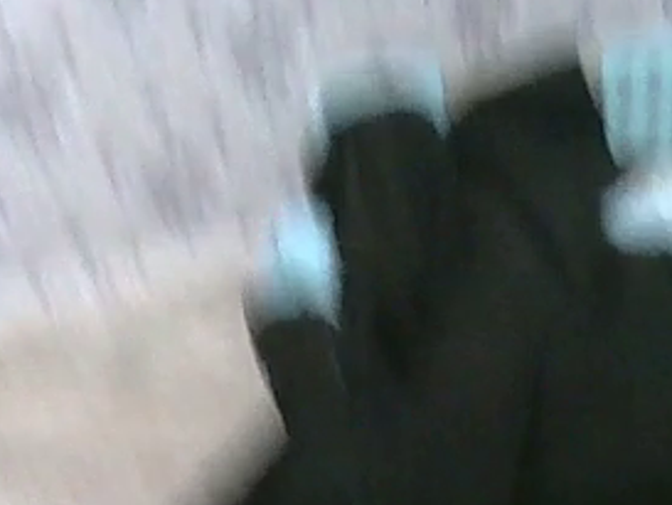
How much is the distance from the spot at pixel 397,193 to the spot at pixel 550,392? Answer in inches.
Best guess: 5.7 in.
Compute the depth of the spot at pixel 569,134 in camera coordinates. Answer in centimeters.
It's 45.1 cm away.
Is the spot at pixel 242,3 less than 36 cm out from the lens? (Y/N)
N
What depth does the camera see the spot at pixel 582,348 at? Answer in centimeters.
Roughly 27.0 cm.
